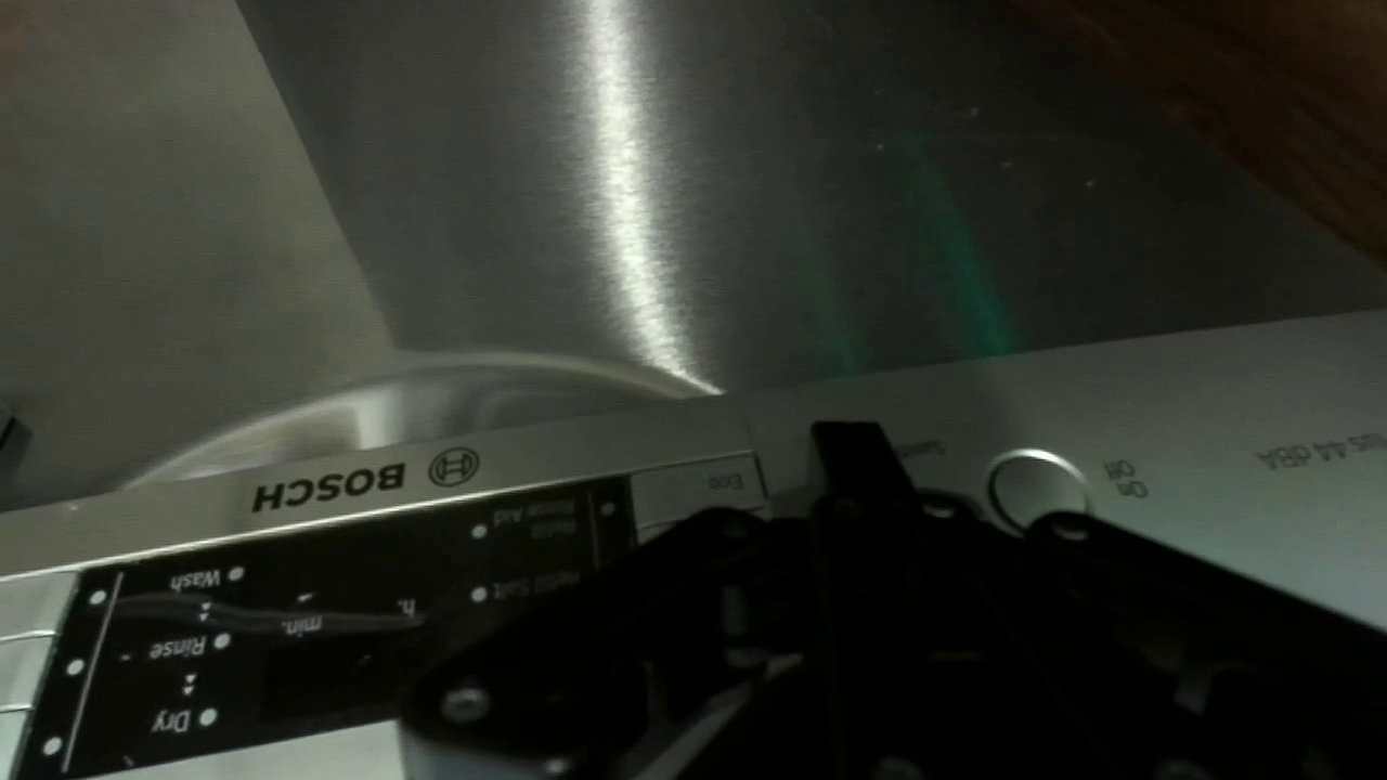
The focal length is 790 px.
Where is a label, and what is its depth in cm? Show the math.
Location: (290, 494)
Edges: (254, 499), (405, 475)
Apparent span = sqrt((405 - 254)**2 + (499 - 475)**2) = 153 px
Physical span ~ 3.4 cm
Depth = focal length * physical span / apparent span = 790 * 3.4 / 153 = 17.6 cm
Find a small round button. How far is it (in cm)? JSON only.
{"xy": [1037, 483], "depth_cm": 17.8}
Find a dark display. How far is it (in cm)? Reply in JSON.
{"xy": [247, 642], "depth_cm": 16.1}
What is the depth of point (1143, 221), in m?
0.269
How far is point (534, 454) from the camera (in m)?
0.186
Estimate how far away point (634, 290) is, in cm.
26.0
